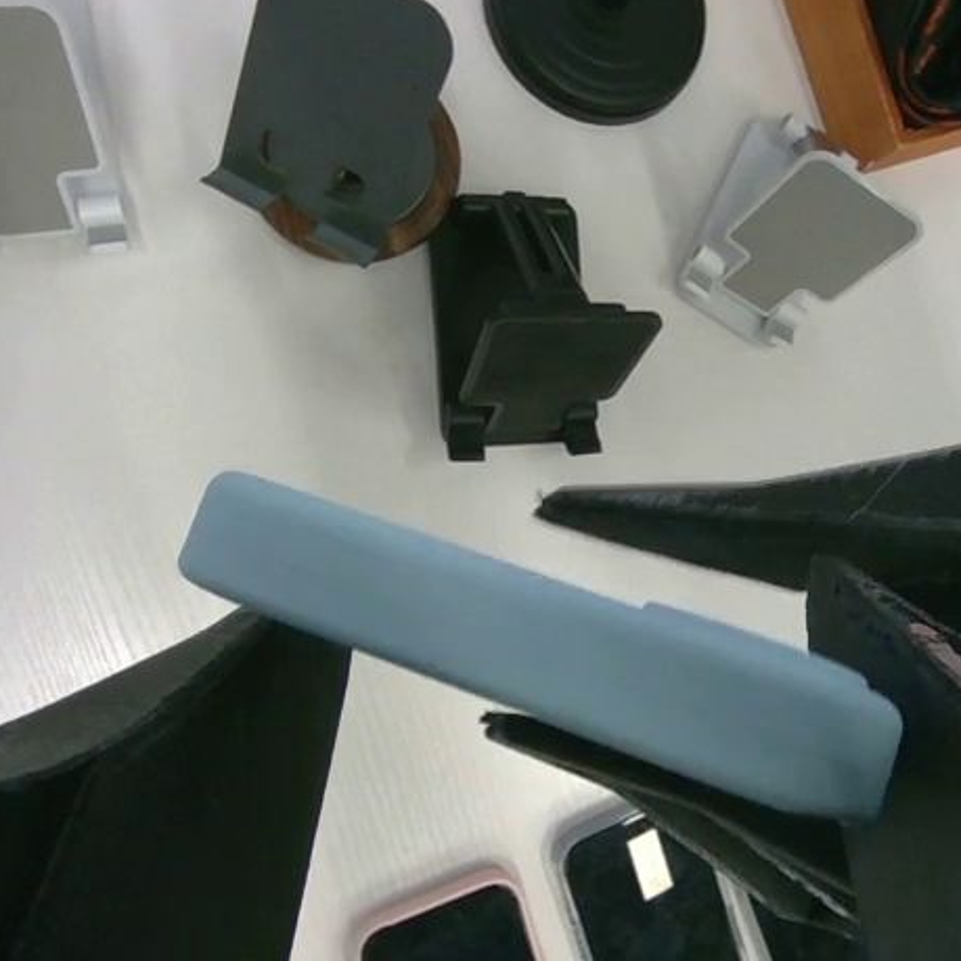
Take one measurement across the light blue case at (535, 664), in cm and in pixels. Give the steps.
Actual span ≈ 1.2 cm
Endpoints: (520, 710), (564, 584)
Span in pixels = √((564 − 520)² + (710 − 584)²) = 133 px
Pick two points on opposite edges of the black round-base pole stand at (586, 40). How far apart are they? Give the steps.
Actual span ≈ 10.4 cm
Endpoints: (495, 40), (702, 40)
Span in pixels = 702 − 495 = 207 px
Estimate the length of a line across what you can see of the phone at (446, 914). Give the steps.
Actual span ≈ 6.5 cm
Endpoints: (375, 914), (524, 914)
Span in pixels = 524 − 375 = 149 px
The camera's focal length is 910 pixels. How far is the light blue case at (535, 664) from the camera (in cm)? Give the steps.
Depth = focal length × actual span ÷ span in pixels = 910 × 1.2 ÷ 133 = 8.2 cm
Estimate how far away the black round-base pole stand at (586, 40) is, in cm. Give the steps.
Depth = focal length × actual span ÷ span in pixels = 910 × 10.4 ÷ 207 = 45.7 cm
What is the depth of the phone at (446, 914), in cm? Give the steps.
Depth = focal length × actual span ÷ span in pixels = 910 × 6.5 ÷ 149 = 39.7 cm
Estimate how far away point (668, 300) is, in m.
0.451
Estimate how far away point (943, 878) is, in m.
0.091
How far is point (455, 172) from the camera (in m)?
0.404
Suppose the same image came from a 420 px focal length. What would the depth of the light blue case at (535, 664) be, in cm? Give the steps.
Depth = focal length × actual span ÷ span in pixels = 420 × 1.2 ÷ 133 = 3.8 cm
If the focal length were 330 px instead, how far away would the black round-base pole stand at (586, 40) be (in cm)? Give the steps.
Depth = focal length × actual span ÷ span in pixels = 330 × 10.4 ÷ 207 = 16.6 cm
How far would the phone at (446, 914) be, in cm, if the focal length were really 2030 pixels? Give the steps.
Depth = focal length × actual span ÷ span in pixels = 2030 × 6.5 ÷ 149 = 88.6 cm
